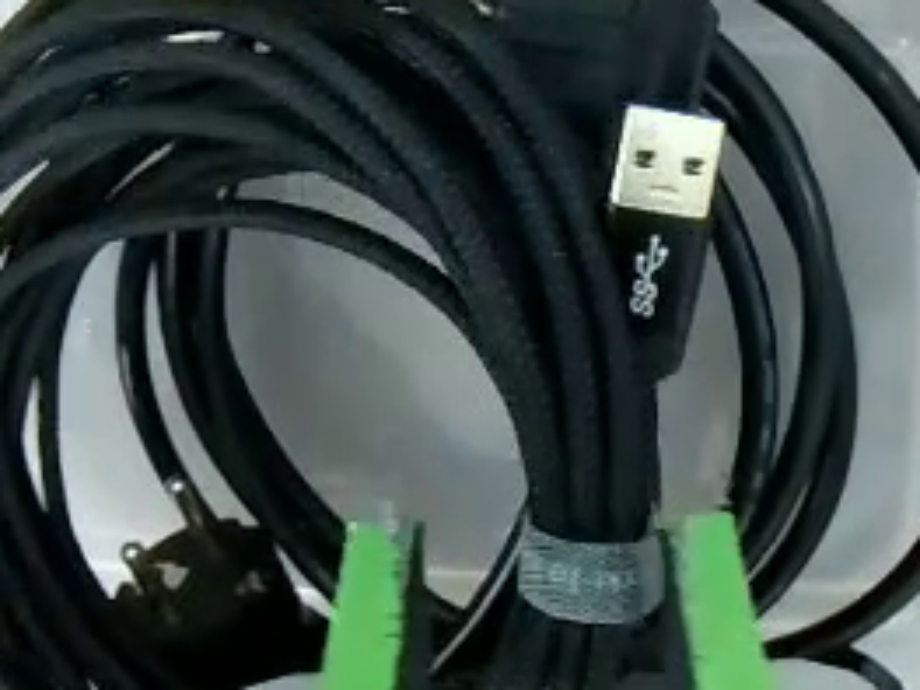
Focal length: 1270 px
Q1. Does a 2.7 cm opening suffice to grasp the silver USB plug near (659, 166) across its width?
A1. Yes.

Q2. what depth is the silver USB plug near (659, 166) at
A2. Its depth is about 17.5 cm.

